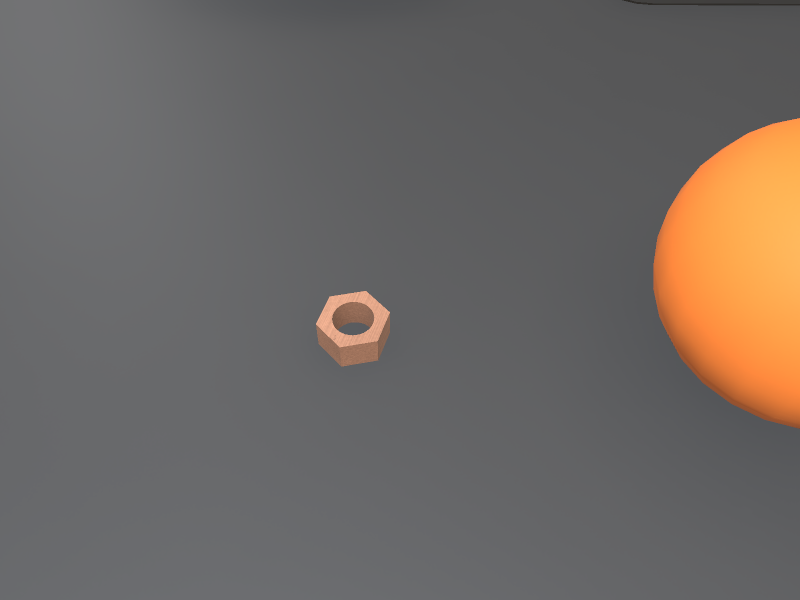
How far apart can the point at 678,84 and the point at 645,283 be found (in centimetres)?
11.5

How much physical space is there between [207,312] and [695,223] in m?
0.145

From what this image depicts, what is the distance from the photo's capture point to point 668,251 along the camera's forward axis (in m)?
0.193

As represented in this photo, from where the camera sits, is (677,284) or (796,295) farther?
(677,284)

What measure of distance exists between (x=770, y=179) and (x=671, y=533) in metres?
0.091

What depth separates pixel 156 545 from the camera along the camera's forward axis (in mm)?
188

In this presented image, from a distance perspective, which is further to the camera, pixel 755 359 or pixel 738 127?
pixel 738 127

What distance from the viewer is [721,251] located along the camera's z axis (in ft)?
0.573

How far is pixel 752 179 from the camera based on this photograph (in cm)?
17.5

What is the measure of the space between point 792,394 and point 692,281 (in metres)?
0.034

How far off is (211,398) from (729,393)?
0.141m

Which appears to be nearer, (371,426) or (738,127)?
(371,426)

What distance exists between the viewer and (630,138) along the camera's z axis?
0.289 m

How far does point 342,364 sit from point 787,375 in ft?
0.384

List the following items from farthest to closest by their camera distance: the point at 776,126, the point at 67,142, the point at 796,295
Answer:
the point at 67,142
the point at 776,126
the point at 796,295

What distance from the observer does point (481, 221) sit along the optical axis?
260mm

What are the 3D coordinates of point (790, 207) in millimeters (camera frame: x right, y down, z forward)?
(87, -21, 166)

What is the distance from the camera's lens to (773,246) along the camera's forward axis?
16.6 cm

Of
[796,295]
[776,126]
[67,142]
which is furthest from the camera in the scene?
[67,142]

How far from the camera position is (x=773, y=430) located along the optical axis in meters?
0.209

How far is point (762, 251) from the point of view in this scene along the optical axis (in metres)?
0.167

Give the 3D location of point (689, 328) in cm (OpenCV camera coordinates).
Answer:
(7.3, 0.7, 18.7)

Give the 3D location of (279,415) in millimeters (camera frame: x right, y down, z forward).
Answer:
(-34, 33, 211)
